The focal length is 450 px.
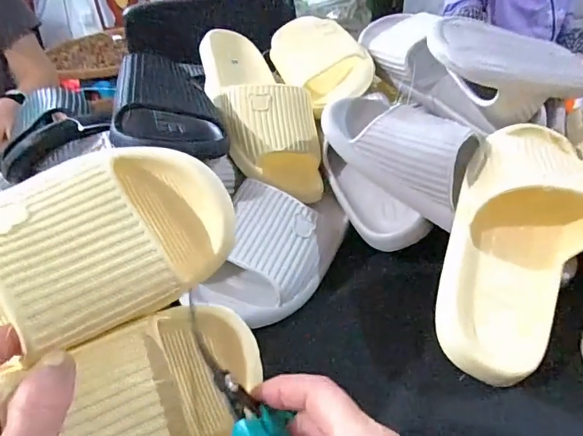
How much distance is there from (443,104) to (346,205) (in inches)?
6.88

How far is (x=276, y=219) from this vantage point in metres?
0.424

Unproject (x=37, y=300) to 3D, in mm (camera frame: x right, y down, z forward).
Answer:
(-120, 39, 210)

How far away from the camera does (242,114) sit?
485 mm

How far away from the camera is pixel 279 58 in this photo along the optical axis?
0.583 metres

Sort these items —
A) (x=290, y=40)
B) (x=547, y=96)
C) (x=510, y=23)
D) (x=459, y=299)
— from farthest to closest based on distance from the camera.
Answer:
1. (x=510, y=23)
2. (x=290, y=40)
3. (x=547, y=96)
4. (x=459, y=299)

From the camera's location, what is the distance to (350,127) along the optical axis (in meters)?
0.457

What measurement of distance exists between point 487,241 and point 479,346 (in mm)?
93

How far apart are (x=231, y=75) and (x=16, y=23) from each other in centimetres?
81.6

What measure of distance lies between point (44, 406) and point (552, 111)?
21.49 inches

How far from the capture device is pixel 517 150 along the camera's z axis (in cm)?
40.0

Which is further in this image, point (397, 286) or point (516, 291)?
point (397, 286)

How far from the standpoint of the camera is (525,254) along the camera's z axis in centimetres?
37.2

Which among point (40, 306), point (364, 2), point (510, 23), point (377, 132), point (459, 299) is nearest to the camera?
point (40, 306)

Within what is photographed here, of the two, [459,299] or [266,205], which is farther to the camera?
[266,205]

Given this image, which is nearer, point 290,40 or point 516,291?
point 516,291

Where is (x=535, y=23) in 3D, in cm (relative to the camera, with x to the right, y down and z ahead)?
(64.1, -51.0, 116.8)

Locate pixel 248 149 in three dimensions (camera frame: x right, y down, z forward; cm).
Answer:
(-4.6, -7.4, 47.5)

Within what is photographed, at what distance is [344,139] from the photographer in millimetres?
424

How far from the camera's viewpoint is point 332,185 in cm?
51.5

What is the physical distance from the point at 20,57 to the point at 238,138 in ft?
2.960

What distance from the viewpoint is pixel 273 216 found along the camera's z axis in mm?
425

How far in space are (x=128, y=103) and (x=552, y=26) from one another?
1215mm
